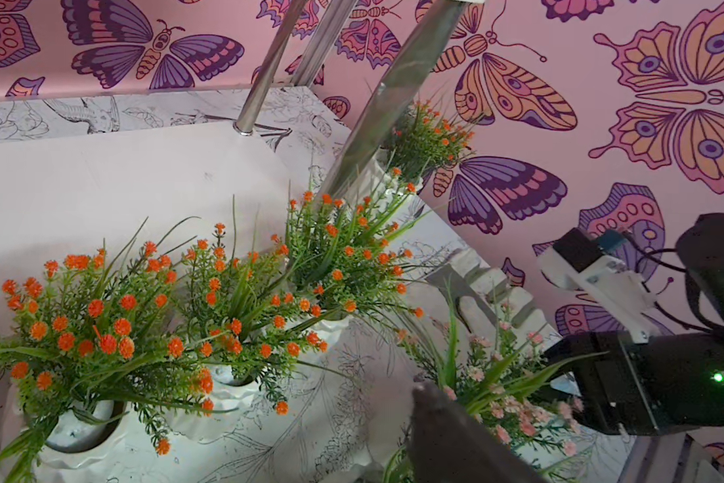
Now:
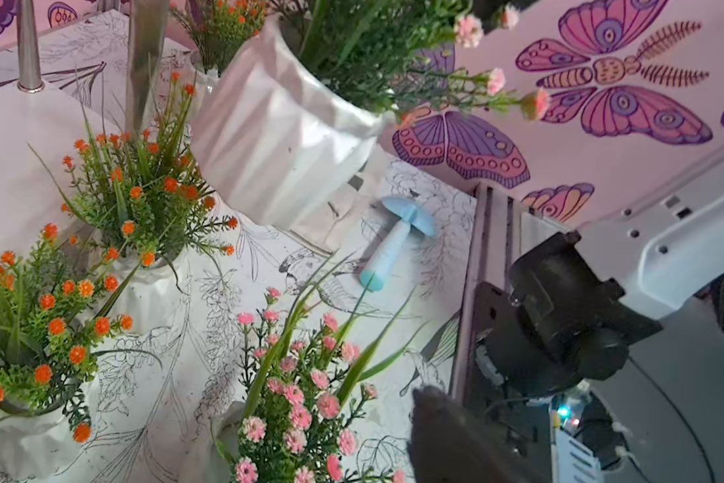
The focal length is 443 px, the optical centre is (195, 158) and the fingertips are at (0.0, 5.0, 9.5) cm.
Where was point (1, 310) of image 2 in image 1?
[242, 290]
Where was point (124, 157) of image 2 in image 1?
[337, 219]
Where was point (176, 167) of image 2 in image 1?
[373, 244]
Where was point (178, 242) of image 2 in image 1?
[365, 306]
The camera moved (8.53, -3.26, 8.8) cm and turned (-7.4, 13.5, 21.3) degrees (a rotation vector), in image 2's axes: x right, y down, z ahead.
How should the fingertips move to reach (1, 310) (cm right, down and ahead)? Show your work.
In image 1: (242, 290)
Lens distortion: small
With the camera's turn undone = (242, 290) rotated by (7.4, -13.5, -21.3) degrees = (173, 224)
Disparity in x = 173 − 1 = 172 px
Pixels from centre = 173 − 195 = -22 px
Depth = (focal length × move right − pixels from centre × move ahead) ÷ disparity = (443 × 8.53 − (-22) × 8.8) ÷ 172 = (3778.79 − (-193.6)) ÷ 172 = 3972.39 ÷ 172 = 23.1 cm
Right of the camera ≈ -10.1 cm
Down from the camera ≈ 7.4 cm
Offset = (right, down, depth) − fingertips = (-10.1, 7.4, 23.1) − (0.0, 5.0, 9.5) = (-10.1, 2.4, 13.6) cm
Between the fingers? no
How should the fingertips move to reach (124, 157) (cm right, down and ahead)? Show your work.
In image 1: (337, 219)
Lens distortion: small
With the camera's turn undone = (337, 219) rotated by (7.4, -13.5, -21.3) degrees = (231, 127)
Disparity in x = 231 − 124 = 107 px
Pixels from centre = 231 − 195 = 36 px
Depth = (focal length × move right − pixels from centre × move ahead) ÷ disparity = (443 × 8.53 − 36 × 8.8) ÷ 107 = (3778.79 − 316.8) ÷ 107 = 3461.99 ÷ 107 = 32.4 cm
Right of the camera = (x − centre x) × depth ÷ focal length = (124 − 195) × 32.4 ÷ 443 = -5.2 cm
Down from the camera = (y − centre y) × depth ÷ focal length = (157 − 158) × 32.4 ÷ 443 = -0.1 cm
Offset = (right, down, depth) − fingertips = (-5.2, -0.1, 32.4) − (0.0, 5.0, 9.5) = (-5.2, -5.1, 22.9) cm
Between the fingers? no
